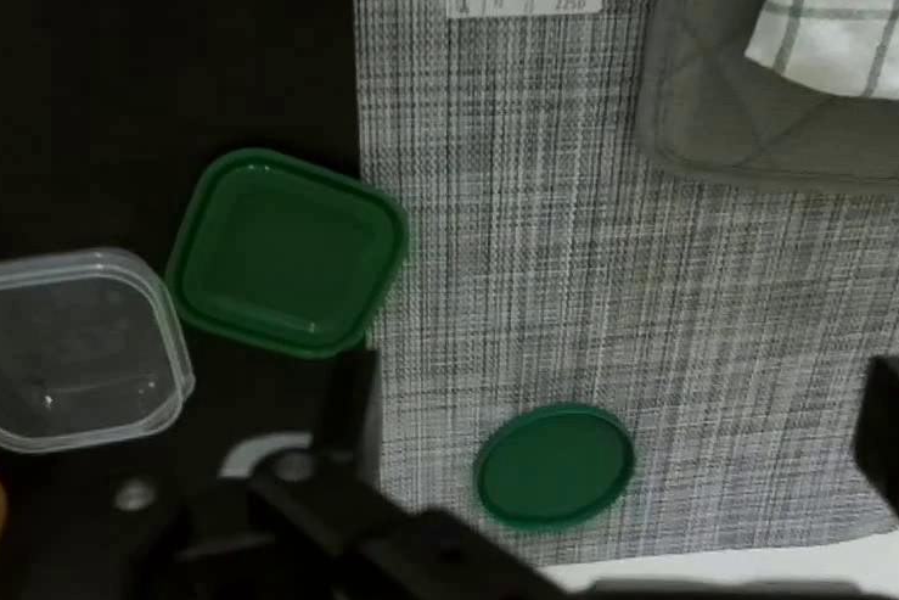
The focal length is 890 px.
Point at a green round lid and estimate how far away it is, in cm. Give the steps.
Location: (552, 466)
Opposite edges: (476, 493), (632, 441)
Span in the image = sqrt((632 - 476)**2 + (493 - 441)**2) = 164 px
Real span ~ 8.7 cm
Depth = focal length * real span / span in the image = 890 * 8.7 / 164 = 47.2 cm
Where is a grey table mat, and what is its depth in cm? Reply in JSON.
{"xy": [500, 135], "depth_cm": 36.9}
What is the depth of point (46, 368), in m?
0.392
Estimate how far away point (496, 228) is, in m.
0.393
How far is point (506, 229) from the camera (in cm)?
39.4
